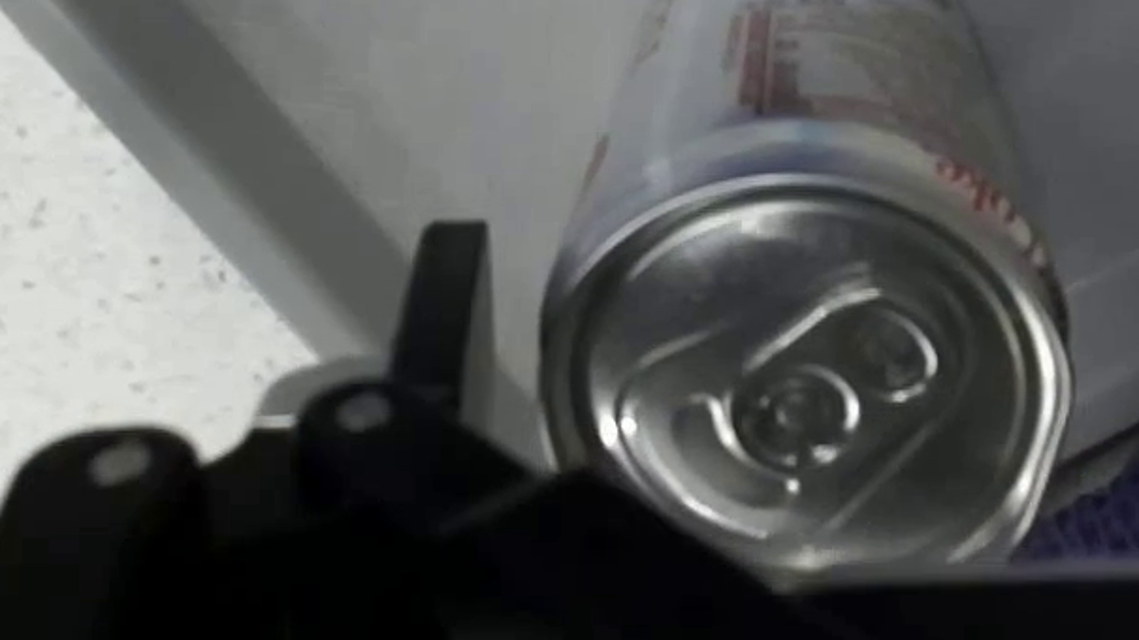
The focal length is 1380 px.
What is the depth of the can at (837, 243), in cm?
15.0
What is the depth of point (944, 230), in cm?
14.4
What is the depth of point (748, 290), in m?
0.149
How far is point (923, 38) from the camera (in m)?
0.183
